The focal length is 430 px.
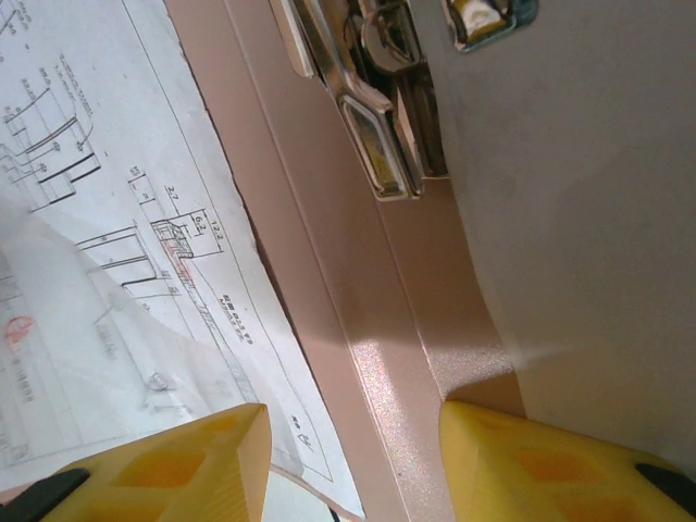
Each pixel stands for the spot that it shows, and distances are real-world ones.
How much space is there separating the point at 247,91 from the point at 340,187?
28mm

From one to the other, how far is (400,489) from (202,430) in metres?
0.06

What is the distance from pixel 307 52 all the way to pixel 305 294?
0.05 metres

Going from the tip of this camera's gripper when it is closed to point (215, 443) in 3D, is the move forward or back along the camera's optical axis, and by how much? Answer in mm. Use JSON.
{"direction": "back", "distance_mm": 22}

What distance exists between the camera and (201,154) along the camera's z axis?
0.10 metres

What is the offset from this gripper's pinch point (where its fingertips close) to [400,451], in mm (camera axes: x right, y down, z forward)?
(11, 11, 12)

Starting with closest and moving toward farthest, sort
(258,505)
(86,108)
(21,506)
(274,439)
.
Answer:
1. (21,506)
2. (258,505)
3. (86,108)
4. (274,439)

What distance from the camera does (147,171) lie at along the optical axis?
0.12 metres

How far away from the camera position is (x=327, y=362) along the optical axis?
0.11m

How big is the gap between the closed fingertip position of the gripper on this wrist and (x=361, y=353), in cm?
1.5

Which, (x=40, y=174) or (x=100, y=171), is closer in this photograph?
(x=100, y=171)

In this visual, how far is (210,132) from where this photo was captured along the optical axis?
0.10 meters

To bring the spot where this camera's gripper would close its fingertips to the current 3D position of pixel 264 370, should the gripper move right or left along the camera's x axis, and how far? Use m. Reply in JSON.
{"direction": "left", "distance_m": 0.027}

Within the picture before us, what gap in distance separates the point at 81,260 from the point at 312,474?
0.406 feet

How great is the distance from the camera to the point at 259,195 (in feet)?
0.31

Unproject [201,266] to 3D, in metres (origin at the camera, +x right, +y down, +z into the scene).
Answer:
(-0.042, 0.000, 0.124)

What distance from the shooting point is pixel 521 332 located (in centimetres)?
6.8

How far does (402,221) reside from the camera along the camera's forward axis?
72mm

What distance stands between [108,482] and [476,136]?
0.07 meters

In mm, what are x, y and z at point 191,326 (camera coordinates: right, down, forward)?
(-54, 21, 150)

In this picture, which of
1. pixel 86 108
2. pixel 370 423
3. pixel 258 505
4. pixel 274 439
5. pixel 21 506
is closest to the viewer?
pixel 21 506

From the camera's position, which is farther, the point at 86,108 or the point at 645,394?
the point at 86,108

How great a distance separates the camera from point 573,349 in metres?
0.06

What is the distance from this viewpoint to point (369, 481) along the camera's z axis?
118 mm

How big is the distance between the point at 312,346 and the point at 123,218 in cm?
8.1

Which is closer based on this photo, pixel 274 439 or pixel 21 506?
pixel 21 506

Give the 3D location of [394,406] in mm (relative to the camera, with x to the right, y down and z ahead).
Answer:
(10, 32, 96)
